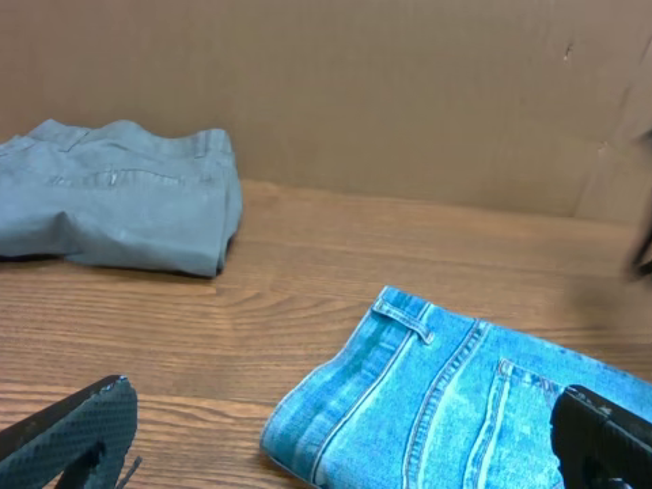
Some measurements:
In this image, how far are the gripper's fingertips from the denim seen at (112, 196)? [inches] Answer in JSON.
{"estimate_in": 16.1}

